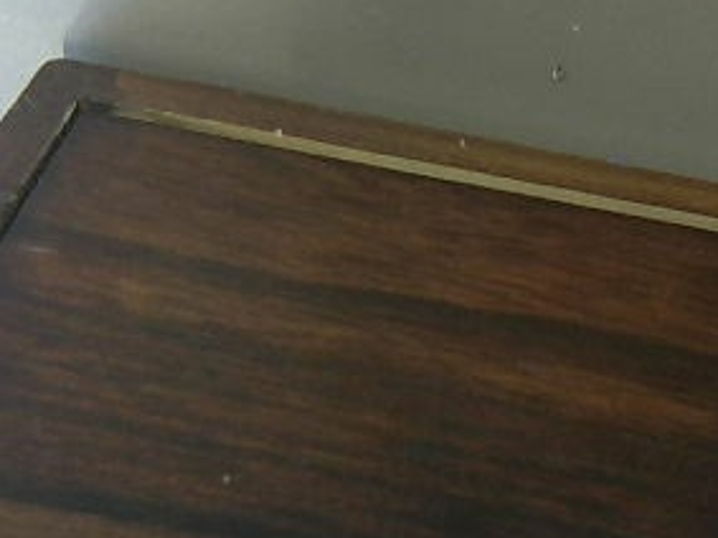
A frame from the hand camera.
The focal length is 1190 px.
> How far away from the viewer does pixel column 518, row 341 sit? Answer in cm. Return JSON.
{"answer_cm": 23.4}
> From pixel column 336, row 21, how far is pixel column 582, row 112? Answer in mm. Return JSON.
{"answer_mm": 57}
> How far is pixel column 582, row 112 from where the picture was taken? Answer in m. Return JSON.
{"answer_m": 0.260}
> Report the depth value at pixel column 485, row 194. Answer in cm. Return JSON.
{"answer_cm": 26.1}
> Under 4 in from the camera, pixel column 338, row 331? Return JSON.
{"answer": false}
